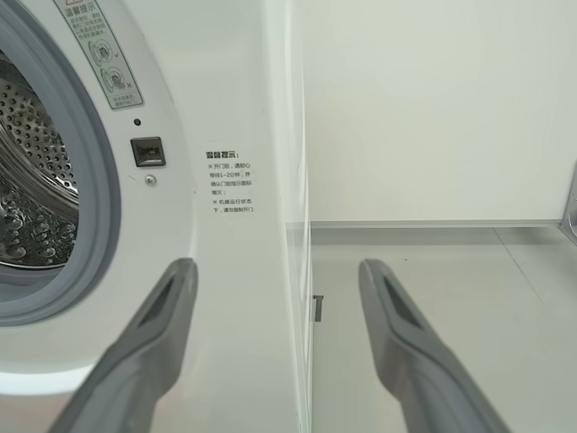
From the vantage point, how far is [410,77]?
0.84 meters

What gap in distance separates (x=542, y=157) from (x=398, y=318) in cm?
94.8

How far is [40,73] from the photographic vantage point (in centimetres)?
26.6

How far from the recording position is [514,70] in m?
0.82

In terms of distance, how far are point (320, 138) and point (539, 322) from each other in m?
0.55

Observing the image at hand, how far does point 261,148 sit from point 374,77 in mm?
642

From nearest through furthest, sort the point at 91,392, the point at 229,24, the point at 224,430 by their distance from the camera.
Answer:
the point at 91,392 < the point at 229,24 < the point at 224,430

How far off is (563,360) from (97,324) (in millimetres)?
714

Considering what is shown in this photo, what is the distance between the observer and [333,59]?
0.83 meters

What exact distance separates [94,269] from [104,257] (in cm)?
1.6

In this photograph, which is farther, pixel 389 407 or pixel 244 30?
pixel 389 407

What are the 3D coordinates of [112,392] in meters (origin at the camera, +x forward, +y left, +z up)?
(0.065, 0.030, -0.029)

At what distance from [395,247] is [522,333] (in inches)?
13.95

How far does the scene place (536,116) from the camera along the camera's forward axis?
857 millimetres

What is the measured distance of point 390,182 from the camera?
3.064ft

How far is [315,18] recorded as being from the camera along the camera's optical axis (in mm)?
805

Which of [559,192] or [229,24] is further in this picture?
[559,192]

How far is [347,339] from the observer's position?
749mm

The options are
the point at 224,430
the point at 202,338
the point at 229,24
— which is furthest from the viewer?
the point at 224,430

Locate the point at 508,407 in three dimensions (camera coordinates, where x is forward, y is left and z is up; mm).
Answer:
(598, -323, -280)

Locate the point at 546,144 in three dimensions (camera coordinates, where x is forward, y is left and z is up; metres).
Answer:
(0.879, -0.515, 0.142)

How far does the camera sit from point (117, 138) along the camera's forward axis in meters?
0.29

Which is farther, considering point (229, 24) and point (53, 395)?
point (53, 395)
